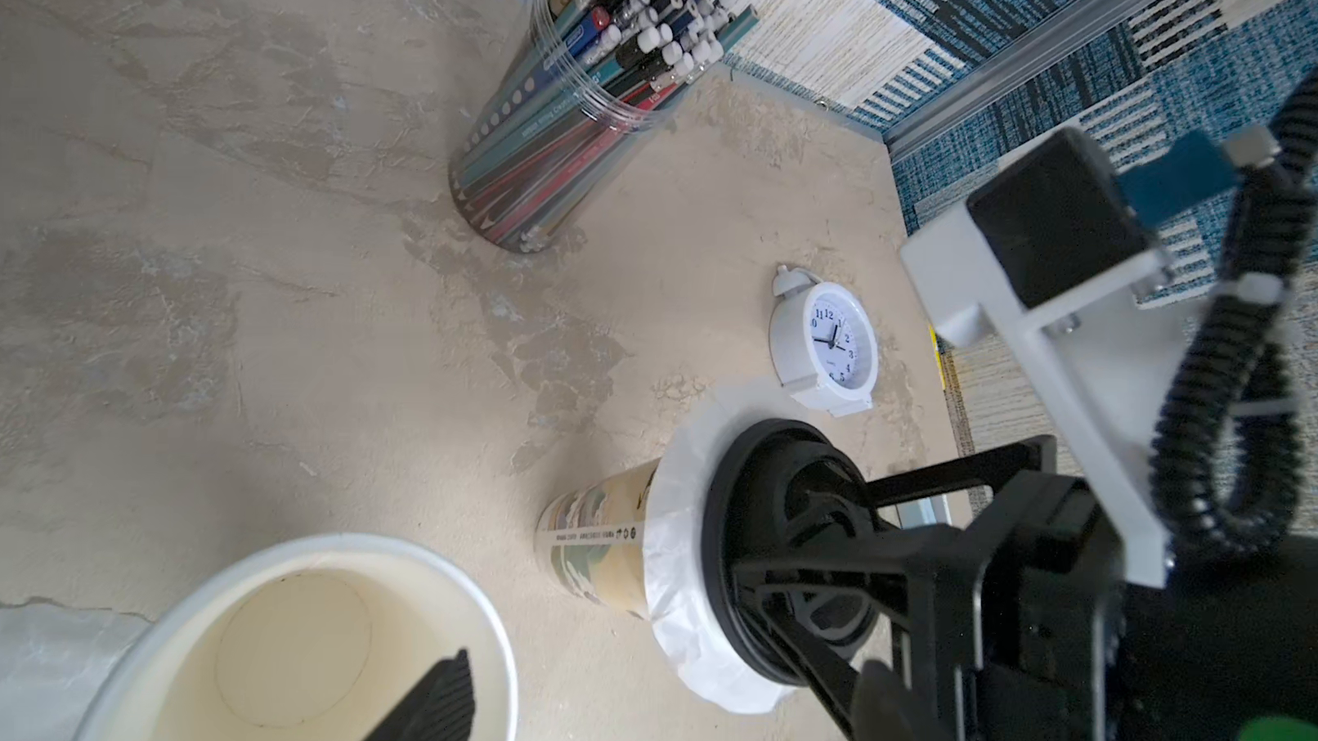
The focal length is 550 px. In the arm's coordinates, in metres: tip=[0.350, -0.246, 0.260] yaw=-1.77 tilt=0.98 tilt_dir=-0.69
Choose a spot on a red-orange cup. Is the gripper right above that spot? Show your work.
Red-orange cup: pixel (280, 712)
Spot straight below the gripper: (514, 659)
Offset right in the image ~ -0.041 m
Offset up in the image ~ -0.031 m
Image right, in the arm's axes = (cos(yaw), sin(yaw)) = (cos(-1.77), sin(-1.77)) = (-0.198, -0.980)
Image up, in the arm's axes = (-sin(yaw), cos(yaw)) = (0.980, -0.198)
Move = offset right * image right + offset up * image up = -0.041 * (-0.198, -0.980) + (-0.031) * (0.980, -0.198) = (-0.022, 0.046) m
New position = tip + move = (0.350, -0.246) + (-0.022, 0.046) = (0.328, -0.200) m
Length of the move = sqrt((-0.022)**2 + 0.046**2) = 0.051 m
Lined up (within 0.02 m)? 0.051 >= 0.02, so no
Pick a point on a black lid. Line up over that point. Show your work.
Black lid: pixel (755, 498)
Spot straight below the gripper: (514, 659)
Offset right in the image ~ 0.080 m
Offset up in the image ~ 0.047 m
Image right, in the arm's axes = (cos(yaw), sin(yaw)) = (cos(-1.77), sin(-1.77)) = (-0.198, -0.980)
Image up, in the arm's axes = (-sin(yaw), cos(yaw)) = (0.980, -0.198)
Move = offset right * image right + offset up * image up = 0.080 * (-0.198, -0.980) + 0.047 * (0.980, -0.198) = (0.030, -0.088) m
New position = tip + move = (0.350, -0.246) + (0.030, -0.088) = (0.380, -0.334) m
Length of the move = sqrt(0.030**2 + (-0.088)**2) = 0.093 m
Lined up before the move (within 0.02 m)? 0.093 >= 0.02, so no
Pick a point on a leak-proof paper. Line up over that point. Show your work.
Leak-proof paper: pixel (674, 517)
Spot straight below the gripper: (514, 659)
Offset right in the image ~ 0.056 m
Offset up in the image ~ 0.040 m
Image right, in the arm's axes = (cos(yaw), sin(yaw)) = (cos(-1.77), sin(-1.77)) = (-0.198, -0.980)
Image up, in the arm's axes = (-sin(yaw), cos(yaw)) = (0.980, -0.198)
Move = offset right * image right + offset up * image up = 0.056 * (-0.198, -0.980) + 0.040 * (0.980, -0.198) = (0.028, -0.063) m
New position = tip + move = (0.350, -0.246) + (0.028, -0.063) = (0.378, -0.309) m
Length of the move = sqrt(0.028**2 + (-0.063)**2) = 0.069 m
Lined up before the move (within 0.02 m)? 0.069 >= 0.02, so no
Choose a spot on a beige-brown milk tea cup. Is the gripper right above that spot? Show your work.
Beige-brown milk tea cup: pixel (598, 537)
Spot straight below the gripper: (514, 659)
Offset right in the image ~ 0.066 m
Offset up in the image ~ 0.040 m
Image right, in the arm's axes = (cos(yaw), sin(yaw)) = (cos(-1.77), sin(-1.77)) = (-0.198, -0.980)
Image up, in the arm's axes = (-sin(yaw), cos(yaw)) = (0.980, -0.198)
Move = offset right * image right + offset up * image up = 0.066 * (-0.198, -0.980) + 0.040 * (0.980, -0.198) = (0.026, -0.073) m
New position = tip + move = (0.350, -0.246) + (0.026, -0.073) = (0.376, -0.319) m
Length of the move = sqrt(0.026**2 + (-0.073)**2) = 0.077 m
Lined up (within 0.02 m)? 0.077 >= 0.02, so no
